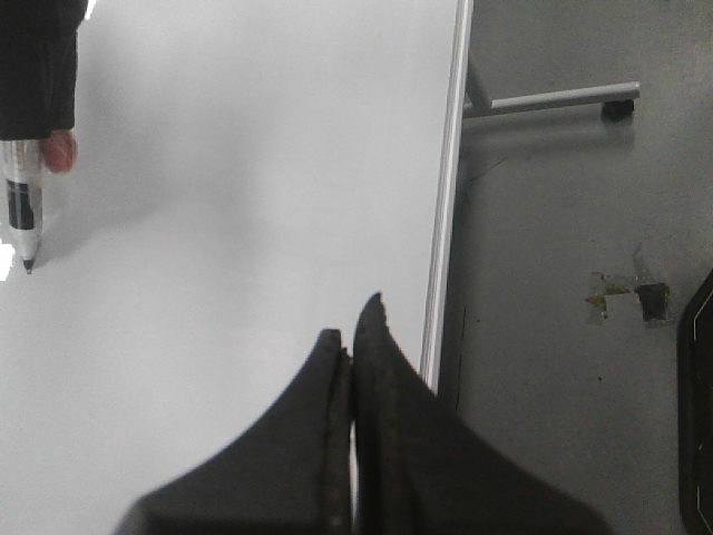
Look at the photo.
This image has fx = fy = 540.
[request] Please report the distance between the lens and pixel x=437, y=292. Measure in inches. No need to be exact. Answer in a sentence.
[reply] In this image, the depth of pixel x=437, y=292 is roughly 16 inches.
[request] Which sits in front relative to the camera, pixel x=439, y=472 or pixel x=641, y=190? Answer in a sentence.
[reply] Depth-wise, of pixel x=439, y=472 and pixel x=641, y=190, the nearer is pixel x=439, y=472.
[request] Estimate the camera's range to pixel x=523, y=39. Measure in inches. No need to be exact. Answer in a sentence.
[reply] The picture puts pixel x=523, y=39 at a depth of 52 inches.
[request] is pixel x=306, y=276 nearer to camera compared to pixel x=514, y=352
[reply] Yes
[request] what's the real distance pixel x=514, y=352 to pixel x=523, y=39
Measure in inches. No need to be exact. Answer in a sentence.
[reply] The straight-line distance between pixel x=514, y=352 and pixel x=523, y=39 is 30 inches.
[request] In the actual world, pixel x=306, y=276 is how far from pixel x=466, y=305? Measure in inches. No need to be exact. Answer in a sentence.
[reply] The vector from pixel x=306, y=276 to pixel x=466, y=305 has a length of 33 inches.
